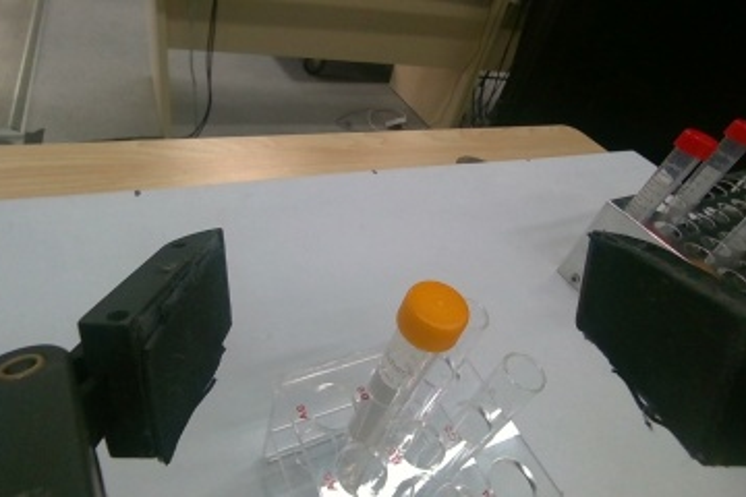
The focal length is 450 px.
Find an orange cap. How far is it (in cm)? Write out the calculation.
Location: (434, 311)
Edges: (418, 346), (448, 286)
Size in the image = √((448 − 418)² + (346 − 286)²) = 67 px
Real size ≈ 2.1 cm
Distance = focal length × real size / size in the image = 450 × 2.1 / 67 = 14.1 cm
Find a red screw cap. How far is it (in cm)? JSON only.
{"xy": [695, 141], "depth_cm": 27.9}
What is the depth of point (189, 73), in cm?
198.8
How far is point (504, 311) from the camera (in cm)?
31.9
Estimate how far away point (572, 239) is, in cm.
40.7
